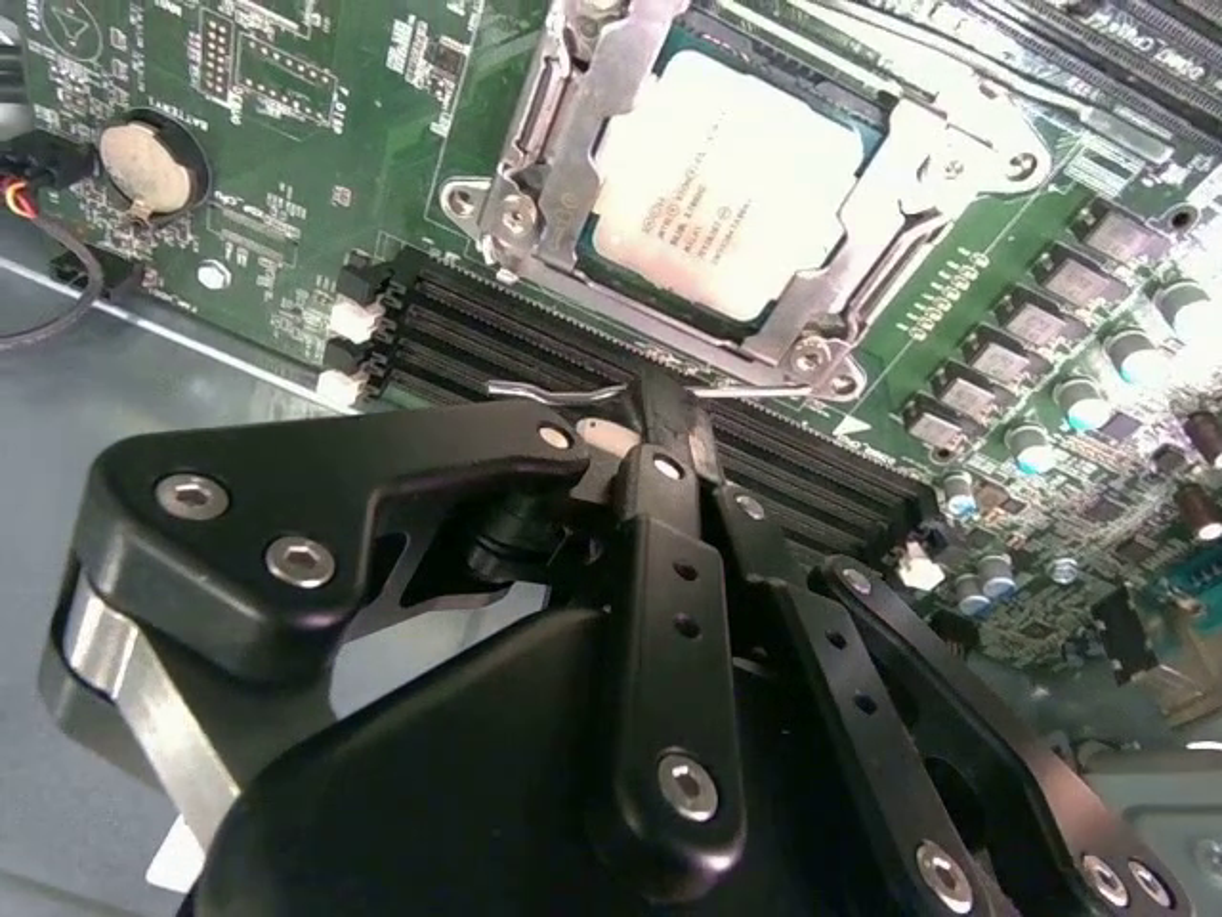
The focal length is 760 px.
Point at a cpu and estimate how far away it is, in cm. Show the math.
Pixel: (736, 182)
Endpoints: (606, 138), (837, 239)
Size in pixels = sqrt((837 - 606)**2 + (239 - 138)**2) = 252 px
Actual size ~ 4.9 cm
Distance = focal length * actual size / size in pixels = 760 * 4.9 / 252 = 14.8 cm
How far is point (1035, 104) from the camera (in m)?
0.132
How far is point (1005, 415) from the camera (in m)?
0.175
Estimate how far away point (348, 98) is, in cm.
15.4
